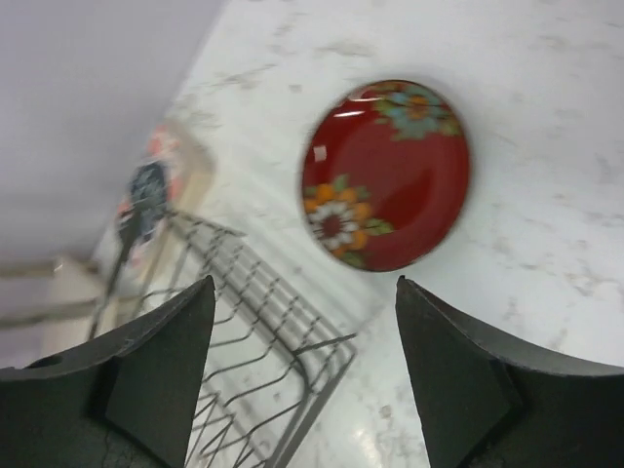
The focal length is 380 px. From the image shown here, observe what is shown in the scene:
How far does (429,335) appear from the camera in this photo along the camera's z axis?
0.109m

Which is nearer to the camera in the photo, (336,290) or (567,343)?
(567,343)

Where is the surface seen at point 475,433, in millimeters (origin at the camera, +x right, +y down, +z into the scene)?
(35, 42, 80)

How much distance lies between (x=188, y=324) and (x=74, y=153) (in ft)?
1.653

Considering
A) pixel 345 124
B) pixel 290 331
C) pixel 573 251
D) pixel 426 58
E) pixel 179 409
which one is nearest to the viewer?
pixel 179 409

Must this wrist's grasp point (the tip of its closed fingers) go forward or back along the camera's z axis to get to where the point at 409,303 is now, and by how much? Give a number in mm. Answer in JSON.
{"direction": "back", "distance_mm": 18}

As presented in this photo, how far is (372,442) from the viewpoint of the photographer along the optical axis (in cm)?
33.7

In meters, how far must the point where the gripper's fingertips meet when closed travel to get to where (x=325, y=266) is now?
0.222

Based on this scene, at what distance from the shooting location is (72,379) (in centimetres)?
6.0

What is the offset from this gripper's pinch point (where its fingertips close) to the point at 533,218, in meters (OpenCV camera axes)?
(0.158, -0.032, 0.115)

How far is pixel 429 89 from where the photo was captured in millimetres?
303

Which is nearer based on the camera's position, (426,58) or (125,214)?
(426,58)

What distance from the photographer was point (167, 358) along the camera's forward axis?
99 mm

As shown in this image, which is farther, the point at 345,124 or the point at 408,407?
the point at 345,124

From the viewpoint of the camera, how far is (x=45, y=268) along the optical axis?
59.9 centimetres

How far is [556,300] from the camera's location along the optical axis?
0.256m

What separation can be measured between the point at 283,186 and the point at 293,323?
0.143 m

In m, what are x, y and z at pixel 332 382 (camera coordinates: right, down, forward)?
(0.022, 0.141, 0.363)

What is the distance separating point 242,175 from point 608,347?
36.4 centimetres

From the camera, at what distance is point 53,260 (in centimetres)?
61.8

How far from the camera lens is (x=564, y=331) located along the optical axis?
0.253 meters

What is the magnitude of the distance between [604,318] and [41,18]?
553mm

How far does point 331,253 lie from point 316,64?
19.0 cm

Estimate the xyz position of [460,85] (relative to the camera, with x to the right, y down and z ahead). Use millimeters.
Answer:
(117, -117, 295)

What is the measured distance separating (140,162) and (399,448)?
0.478 meters

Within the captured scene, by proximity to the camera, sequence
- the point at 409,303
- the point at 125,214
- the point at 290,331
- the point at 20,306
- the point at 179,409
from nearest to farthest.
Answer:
the point at 179,409 < the point at 409,303 < the point at 290,331 < the point at 125,214 < the point at 20,306

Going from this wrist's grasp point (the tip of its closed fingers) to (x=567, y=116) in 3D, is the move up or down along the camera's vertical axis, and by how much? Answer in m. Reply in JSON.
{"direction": "up", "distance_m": 0.100}
